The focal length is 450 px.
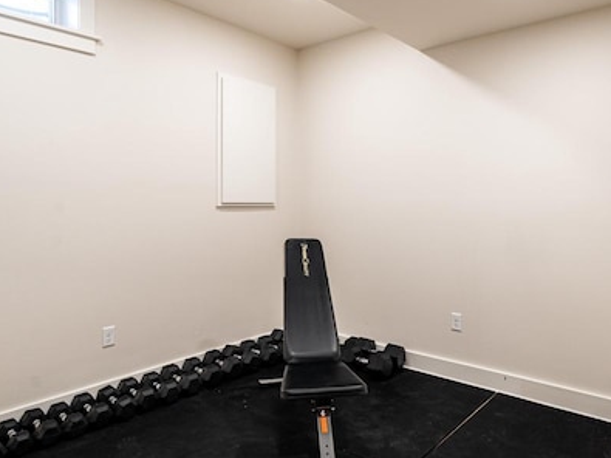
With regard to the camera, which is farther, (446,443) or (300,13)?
(300,13)

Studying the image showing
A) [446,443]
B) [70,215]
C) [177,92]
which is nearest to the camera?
[446,443]

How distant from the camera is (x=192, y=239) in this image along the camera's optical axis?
3.36 metres

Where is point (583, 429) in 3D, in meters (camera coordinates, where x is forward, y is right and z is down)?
(2.40, 1.52, 1.09)

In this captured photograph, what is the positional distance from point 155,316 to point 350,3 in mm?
2358

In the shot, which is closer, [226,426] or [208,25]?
[226,426]

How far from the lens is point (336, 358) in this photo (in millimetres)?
2443

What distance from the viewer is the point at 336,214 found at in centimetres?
384

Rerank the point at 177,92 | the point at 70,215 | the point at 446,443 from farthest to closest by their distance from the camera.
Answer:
the point at 177,92, the point at 70,215, the point at 446,443

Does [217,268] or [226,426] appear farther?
[217,268]

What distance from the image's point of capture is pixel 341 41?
3748 millimetres

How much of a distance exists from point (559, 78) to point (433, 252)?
140cm

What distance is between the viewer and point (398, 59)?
336cm

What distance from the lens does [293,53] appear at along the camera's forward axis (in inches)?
160

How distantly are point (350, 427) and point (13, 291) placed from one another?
1974 mm

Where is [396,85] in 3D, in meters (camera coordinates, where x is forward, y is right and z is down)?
(3.38, 0.71, -1.11)

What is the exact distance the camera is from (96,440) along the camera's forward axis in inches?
97.4

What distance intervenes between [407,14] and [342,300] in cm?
230

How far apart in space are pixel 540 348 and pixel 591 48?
182 centimetres

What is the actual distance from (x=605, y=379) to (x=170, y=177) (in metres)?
3.02

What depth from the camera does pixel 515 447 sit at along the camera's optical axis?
7.37 ft

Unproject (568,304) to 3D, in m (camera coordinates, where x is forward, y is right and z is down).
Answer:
(2.63, 1.59, 0.45)

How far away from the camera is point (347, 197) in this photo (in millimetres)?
3748
